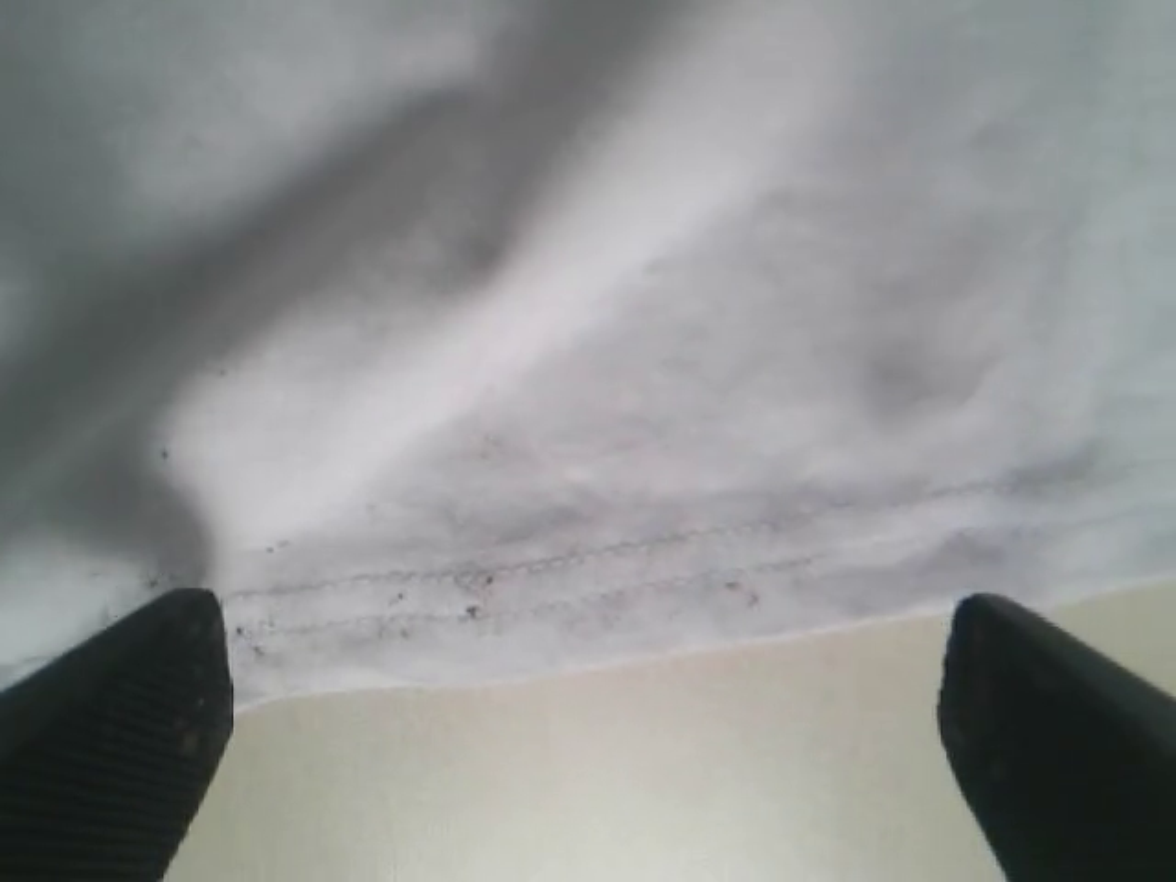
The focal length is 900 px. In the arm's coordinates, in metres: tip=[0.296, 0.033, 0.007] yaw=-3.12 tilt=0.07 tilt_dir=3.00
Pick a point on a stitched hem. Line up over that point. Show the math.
Stitched hem: pixel (644, 554)
Spot straight below the gripper: (567, 538)
Offset right in the image: about 0.013 m
Offset up in the image: about -0.003 m
Image right, in the arm's axes = (cos(yaw), sin(yaw)) = (cos(-3.12), sin(-3.12)) = (-1.000, -0.022)
Image up, in the arm's axes = (-sin(yaw), cos(yaw)) = (0.022, -1.000)
Move = offset right * image right + offset up * image up = 0.013 * (-1.000, -0.022) + (-0.003) * (0.022, -1.000) = (-0.013, 0.003) m
Goal = tip + move = (0.296, 0.033) + (-0.013, 0.003) = (0.283, 0.036) m
Length of the move = sqrt((-0.013)^2 + 0.003^2) = 0.013 m
Lined up to begin with (within 0.02 m)? 0.013 < 0.02, so yes
